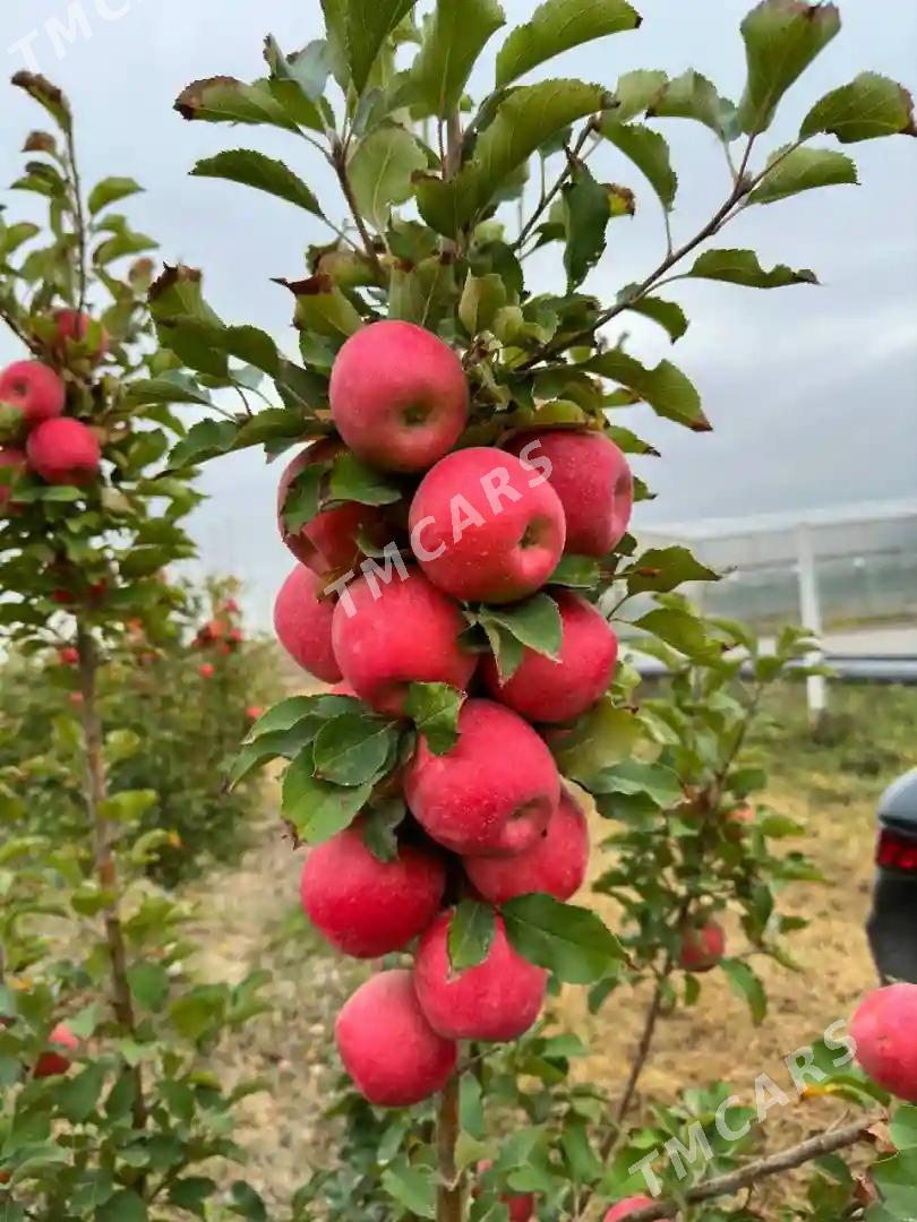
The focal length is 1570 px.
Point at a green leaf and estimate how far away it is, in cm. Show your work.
Pixel: (504, 149)
Opposite edges: (426, 220), (580, 80)
Size in the image = √((580 - 426)² + (220 - 80)²) = 208 px
Actual size ≈ 9.8 cm
Distance from the camera = focal length × actual size / size in the image = 1570 × 9.8 / 208 = 74.0 cm
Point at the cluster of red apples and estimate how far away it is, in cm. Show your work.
Pixel: (502, 719)
Opposite edges: (434, 1091), (453, 352)
Size in the image = √((453 - 434)² + (1091 - 352)²) = 739 px
Actual size ≈ 36.0 cm
Distance from the camera = focal length × actual size / size in the image = 1570 × 36.0 / 739 = 76.5 cm
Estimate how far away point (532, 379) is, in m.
0.782
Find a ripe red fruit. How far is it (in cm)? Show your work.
Pixel: (485, 784)
Opposite edges: (426, 829), (541, 741)
Size in the image = √((541 - 426)² + (829 - 741)²) = 145 px
Actual size ≈ 6.9 cm
Distance from the camera = focal length × actual size / size in the image = 1570 × 6.9 / 145 = 74.7 cm
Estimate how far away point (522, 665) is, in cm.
76.5
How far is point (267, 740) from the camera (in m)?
0.798
